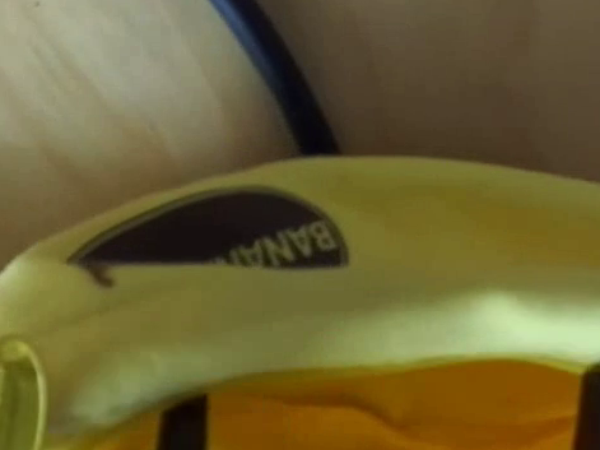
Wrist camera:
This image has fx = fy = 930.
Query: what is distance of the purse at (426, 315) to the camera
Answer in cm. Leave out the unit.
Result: 14.4
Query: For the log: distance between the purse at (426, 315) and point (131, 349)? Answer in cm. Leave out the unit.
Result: 4.5
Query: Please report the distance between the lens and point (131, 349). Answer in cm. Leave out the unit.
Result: 13.9
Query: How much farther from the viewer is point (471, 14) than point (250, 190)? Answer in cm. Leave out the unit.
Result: 3.9
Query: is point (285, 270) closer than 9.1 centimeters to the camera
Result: No.
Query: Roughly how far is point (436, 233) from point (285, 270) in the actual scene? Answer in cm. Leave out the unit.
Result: 2.7
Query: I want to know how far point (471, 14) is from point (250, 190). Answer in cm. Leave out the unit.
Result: 6.9
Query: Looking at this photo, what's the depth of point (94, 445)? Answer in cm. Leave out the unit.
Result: 14.2
